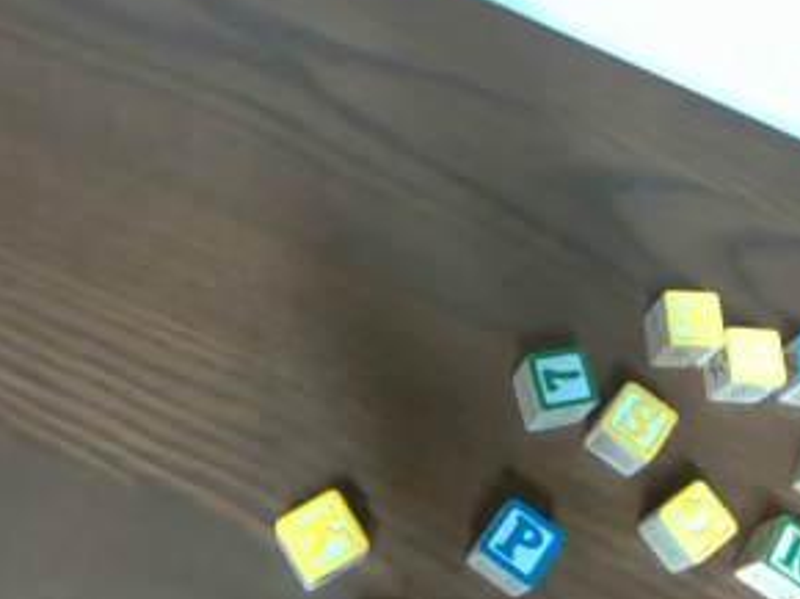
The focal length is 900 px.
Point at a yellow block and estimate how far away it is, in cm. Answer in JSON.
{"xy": [324, 542], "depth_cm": 38.0}
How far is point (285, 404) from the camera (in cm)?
42.9
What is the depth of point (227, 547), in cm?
39.9
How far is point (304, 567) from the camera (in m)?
0.374
